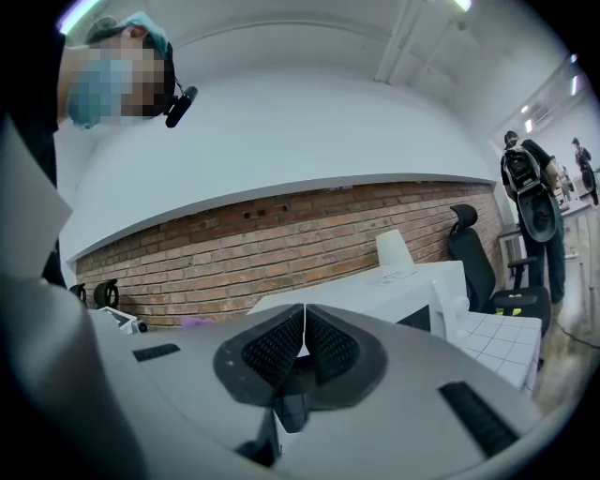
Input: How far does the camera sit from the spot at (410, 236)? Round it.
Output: 73 cm.
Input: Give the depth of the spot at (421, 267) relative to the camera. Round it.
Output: 26 cm.
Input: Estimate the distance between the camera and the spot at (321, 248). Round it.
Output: 68 cm.
